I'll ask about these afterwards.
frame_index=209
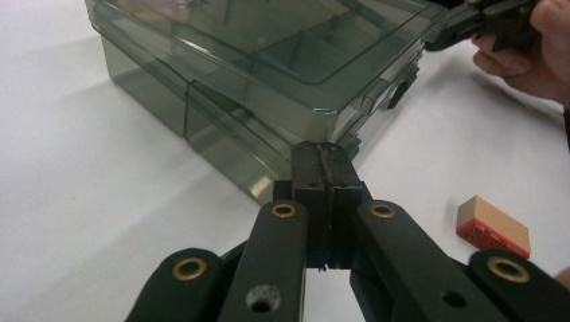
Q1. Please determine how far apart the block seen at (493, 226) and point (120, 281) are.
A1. 7.6in.

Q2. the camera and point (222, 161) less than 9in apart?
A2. Yes.

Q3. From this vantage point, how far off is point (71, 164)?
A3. 5.2in.

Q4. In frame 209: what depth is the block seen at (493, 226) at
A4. 6.6in.

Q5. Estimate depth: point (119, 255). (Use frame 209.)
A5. 4.5in.

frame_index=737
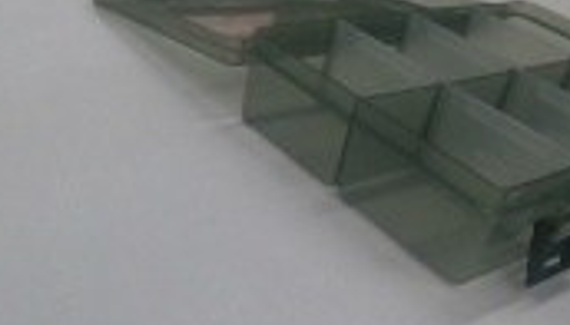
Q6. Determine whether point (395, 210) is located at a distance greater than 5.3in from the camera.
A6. Yes.

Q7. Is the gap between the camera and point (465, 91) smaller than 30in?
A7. Yes.

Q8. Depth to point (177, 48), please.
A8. 14.8in.

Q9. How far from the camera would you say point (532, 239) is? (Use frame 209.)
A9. 7.7in.

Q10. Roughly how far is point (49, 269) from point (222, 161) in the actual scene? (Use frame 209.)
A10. 3.1in.

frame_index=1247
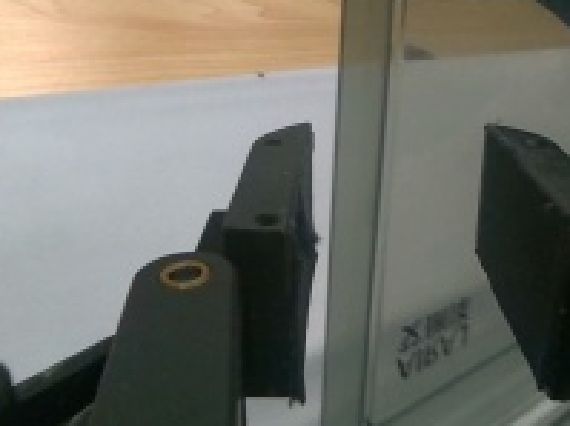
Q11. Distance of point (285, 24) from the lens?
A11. 15.2in.

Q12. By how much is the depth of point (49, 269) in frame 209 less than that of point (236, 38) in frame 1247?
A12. 9.8in.

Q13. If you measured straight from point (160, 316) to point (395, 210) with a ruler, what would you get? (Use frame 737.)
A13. 3.8in.

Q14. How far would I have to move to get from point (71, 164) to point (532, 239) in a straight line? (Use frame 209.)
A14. 10.9in.

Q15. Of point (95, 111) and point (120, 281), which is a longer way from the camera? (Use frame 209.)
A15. Point (95, 111).

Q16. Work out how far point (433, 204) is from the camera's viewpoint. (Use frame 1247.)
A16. 5.2in.

